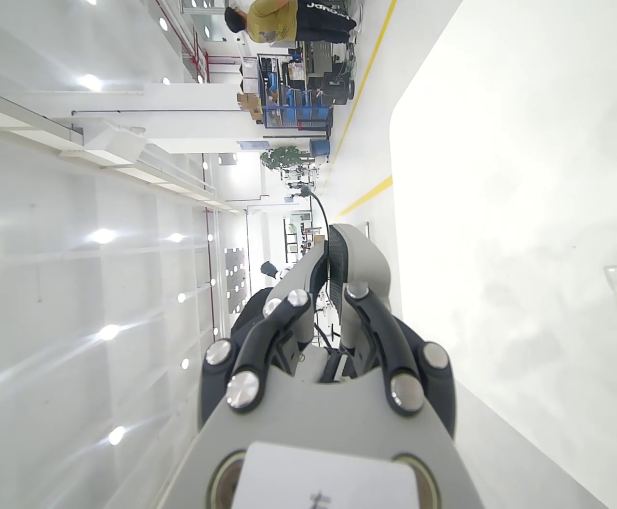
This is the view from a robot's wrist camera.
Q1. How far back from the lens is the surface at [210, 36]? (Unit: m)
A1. The distance from the camera to the surface at [210, 36] comes out to 5.83 meters.

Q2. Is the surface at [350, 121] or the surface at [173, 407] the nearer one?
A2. Of the surface at [350, 121] and the surface at [173, 407], nearest the camera position is the surface at [350, 121].

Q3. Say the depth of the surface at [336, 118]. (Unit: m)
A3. From the viewpoint of this photo, the surface at [336, 118] is 4.40 meters away.

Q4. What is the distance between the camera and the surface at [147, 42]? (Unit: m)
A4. The camera depth at the surface at [147, 42] is 4.60 meters.

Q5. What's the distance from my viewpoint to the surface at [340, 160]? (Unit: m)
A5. The distance from the camera to the surface at [340, 160] comes out to 4.29 meters.

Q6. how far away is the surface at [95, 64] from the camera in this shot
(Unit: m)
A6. The surface at [95, 64] sits 3.66 meters from the camera.

